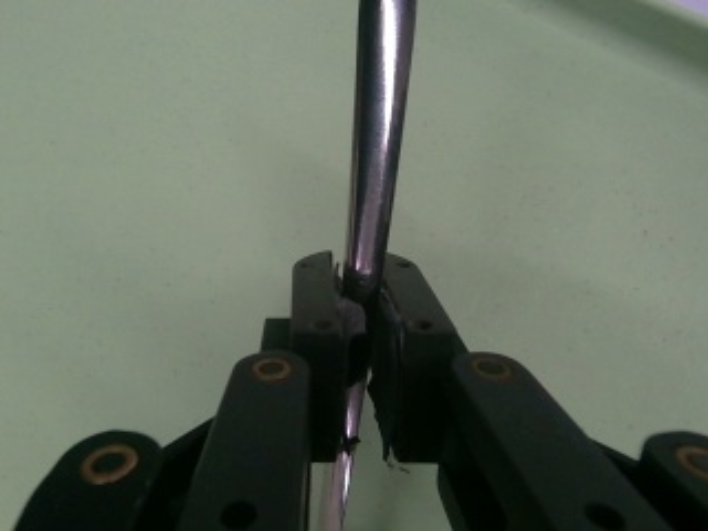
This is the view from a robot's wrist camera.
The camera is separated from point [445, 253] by 5.4 inches.
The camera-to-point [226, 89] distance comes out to 6.1 inches.
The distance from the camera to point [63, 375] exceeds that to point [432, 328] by 2.5 inches.
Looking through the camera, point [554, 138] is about 5.5 inches away.
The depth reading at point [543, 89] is 5.6 inches.
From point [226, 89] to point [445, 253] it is 3.5 inches.
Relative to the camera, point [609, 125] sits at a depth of 5.4 inches.
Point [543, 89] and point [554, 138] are 0.6 inches apart.
